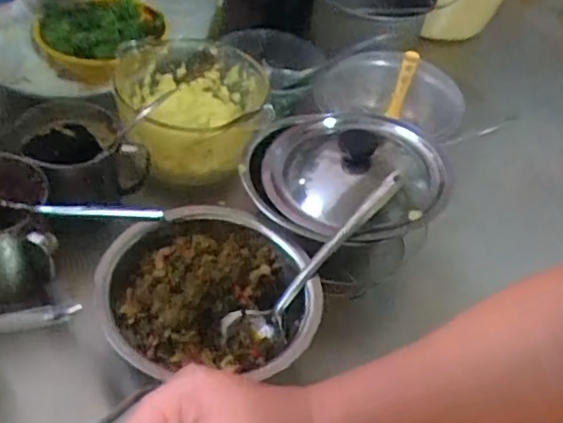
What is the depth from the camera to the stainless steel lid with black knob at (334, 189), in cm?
62.1
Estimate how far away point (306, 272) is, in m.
0.54
